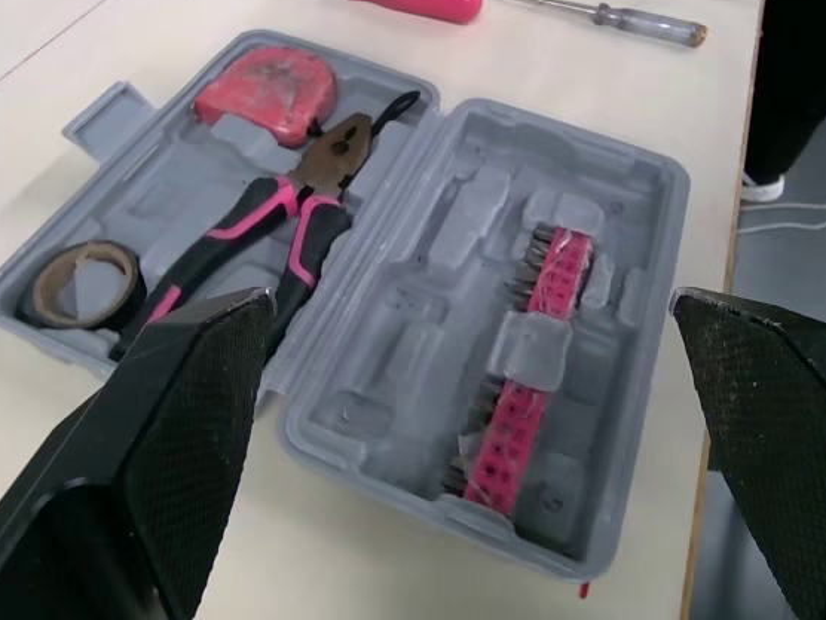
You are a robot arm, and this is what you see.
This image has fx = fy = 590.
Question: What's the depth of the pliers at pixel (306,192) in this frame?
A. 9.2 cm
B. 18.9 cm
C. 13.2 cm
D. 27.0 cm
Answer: D

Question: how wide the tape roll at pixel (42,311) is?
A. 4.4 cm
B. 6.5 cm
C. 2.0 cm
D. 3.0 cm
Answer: A

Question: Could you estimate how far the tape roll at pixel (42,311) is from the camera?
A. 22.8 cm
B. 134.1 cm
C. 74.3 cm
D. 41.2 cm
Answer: A

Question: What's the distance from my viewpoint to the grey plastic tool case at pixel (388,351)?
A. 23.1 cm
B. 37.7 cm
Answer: A

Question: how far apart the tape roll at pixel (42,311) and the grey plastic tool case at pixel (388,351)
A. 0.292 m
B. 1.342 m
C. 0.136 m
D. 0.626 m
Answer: C

